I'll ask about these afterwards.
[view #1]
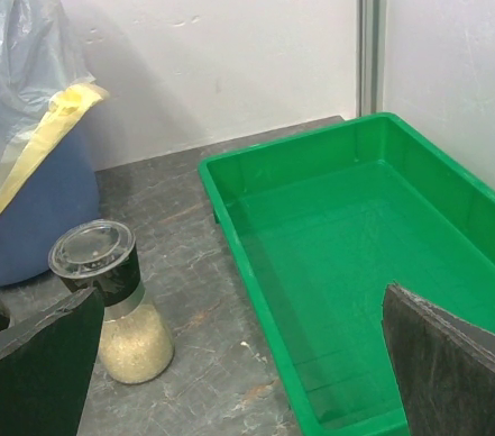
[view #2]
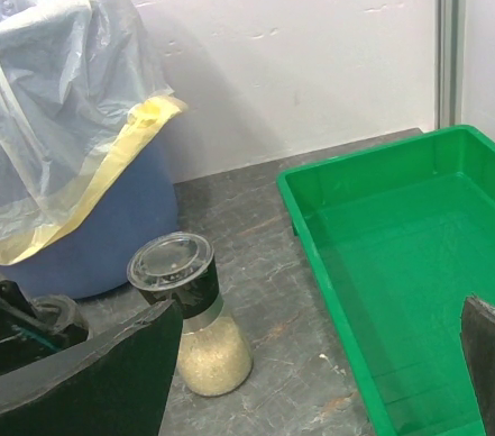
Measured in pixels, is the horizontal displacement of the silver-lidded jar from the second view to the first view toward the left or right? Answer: Left.
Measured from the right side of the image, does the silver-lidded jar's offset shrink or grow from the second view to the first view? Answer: Grow.
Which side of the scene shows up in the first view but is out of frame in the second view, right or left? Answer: Right.
